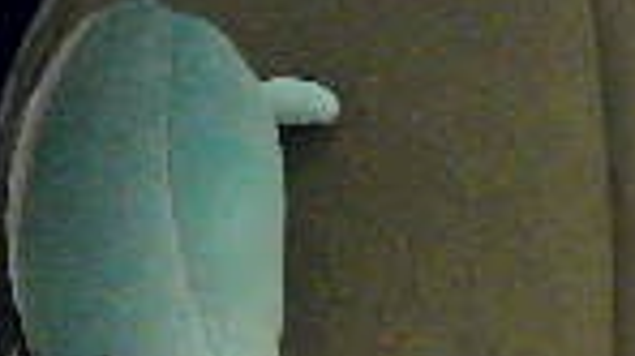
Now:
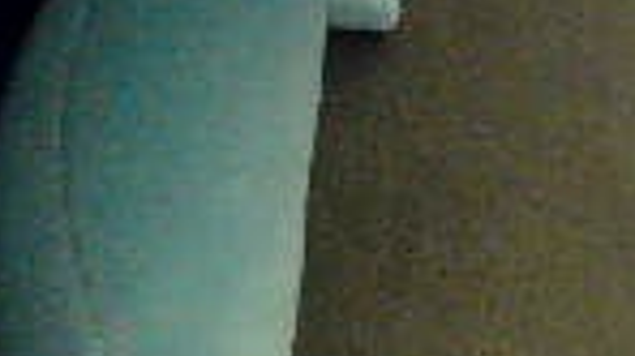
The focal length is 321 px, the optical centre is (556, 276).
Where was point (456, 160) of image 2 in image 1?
[400, 200]
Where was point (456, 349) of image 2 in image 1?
[405, 339]
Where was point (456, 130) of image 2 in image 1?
[399, 176]
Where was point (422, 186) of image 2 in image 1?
[375, 221]
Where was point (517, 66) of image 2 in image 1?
[447, 115]
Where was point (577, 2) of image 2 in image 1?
[505, 43]
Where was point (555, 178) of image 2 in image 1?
[480, 204]
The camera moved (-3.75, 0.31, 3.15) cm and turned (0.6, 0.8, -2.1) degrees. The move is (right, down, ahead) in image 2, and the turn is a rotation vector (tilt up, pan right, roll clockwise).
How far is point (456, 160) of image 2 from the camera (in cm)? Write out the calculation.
Same point in image 1: (400, 200)
Lens distortion: too large to triangulate
Estimated depth ~ 10.1 cm
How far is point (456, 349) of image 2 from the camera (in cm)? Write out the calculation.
Same point in image 1: (405, 339)
Lens distortion: too large to triangulate
Estimated depth ~ 9.9 cm
